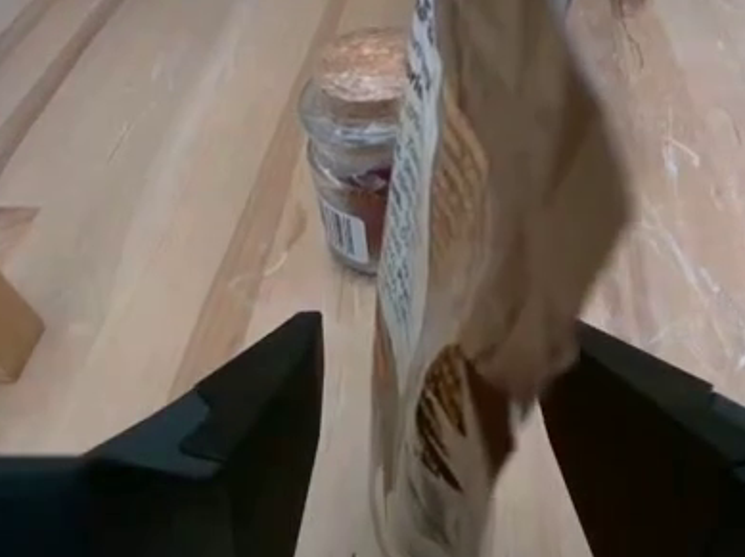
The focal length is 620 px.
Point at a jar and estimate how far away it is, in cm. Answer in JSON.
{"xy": [357, 85], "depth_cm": 14.0}
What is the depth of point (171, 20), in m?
0.295
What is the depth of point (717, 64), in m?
0.221
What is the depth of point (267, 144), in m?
0.221
